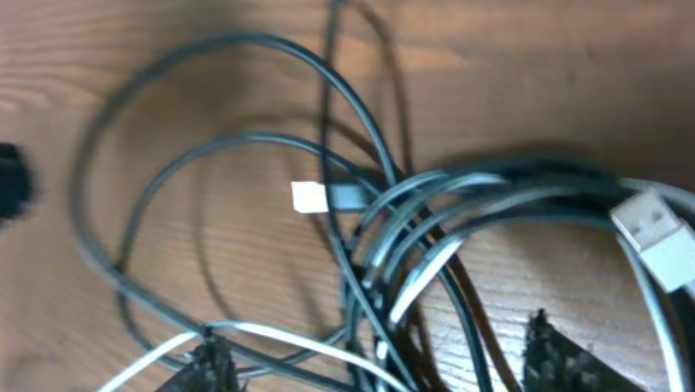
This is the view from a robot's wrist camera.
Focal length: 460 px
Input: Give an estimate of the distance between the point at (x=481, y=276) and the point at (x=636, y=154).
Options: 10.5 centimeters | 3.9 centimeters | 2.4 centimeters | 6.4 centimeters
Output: 6.4 centimeters
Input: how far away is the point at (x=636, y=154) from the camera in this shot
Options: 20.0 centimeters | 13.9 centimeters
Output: 13.9 centimeters
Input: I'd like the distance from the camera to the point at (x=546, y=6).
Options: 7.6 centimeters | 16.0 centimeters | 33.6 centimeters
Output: 16.0 centimeters
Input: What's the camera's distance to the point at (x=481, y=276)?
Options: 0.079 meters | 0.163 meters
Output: 0.163 meters
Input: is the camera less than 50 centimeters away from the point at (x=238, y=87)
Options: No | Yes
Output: Yes
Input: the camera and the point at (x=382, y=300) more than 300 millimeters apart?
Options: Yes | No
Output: No
